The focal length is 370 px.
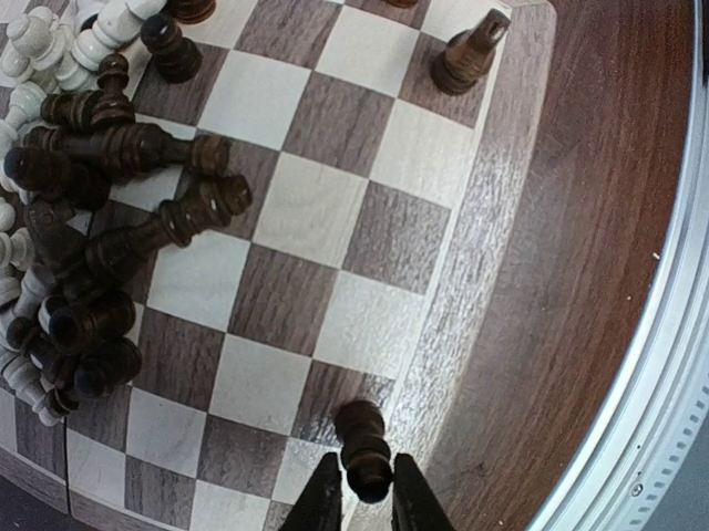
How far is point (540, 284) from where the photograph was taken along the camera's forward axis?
0.157 metres

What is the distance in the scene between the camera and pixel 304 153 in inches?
4.48

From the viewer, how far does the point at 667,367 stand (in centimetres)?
17.6

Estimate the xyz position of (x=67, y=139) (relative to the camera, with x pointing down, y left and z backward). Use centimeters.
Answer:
(-4.4, 9.6, -8.9)

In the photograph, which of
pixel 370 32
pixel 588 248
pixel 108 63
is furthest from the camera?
pixel 588 248

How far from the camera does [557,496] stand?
17.2 cm

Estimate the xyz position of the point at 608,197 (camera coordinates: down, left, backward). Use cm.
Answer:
(-4.0, -12.4, -15.9)

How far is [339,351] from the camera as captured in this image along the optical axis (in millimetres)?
121

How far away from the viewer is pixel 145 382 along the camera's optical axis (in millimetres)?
112

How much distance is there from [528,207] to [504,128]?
0.044 meters

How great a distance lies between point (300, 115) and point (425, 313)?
3.06 inches

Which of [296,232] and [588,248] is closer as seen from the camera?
[296,232]

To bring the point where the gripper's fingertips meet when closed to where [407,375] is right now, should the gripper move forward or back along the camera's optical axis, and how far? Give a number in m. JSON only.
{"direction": "forward", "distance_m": 0.032}

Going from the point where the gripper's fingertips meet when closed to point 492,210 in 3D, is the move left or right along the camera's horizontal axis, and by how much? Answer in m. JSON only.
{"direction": "right", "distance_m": 0.044}

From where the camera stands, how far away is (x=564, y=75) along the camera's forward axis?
0.151 metres

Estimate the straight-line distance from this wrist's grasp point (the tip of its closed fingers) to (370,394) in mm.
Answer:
33

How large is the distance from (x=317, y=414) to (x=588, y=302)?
13.8 centimetres

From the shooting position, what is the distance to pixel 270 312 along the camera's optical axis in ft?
0.383

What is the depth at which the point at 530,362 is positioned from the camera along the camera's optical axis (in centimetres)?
15.9

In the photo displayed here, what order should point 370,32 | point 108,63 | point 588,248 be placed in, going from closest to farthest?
point 108,63 < point 370,32 < point 588,248

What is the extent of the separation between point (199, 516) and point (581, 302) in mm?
195

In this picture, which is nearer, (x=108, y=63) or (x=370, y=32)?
(x=108, y=63)

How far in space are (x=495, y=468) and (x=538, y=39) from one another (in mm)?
199

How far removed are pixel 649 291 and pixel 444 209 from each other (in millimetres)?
145

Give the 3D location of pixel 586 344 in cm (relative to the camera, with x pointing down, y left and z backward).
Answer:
(3.4, -11.2, -16.4)

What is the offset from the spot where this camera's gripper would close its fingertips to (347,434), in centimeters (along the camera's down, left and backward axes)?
(-0.3, 0.7, -1.9)
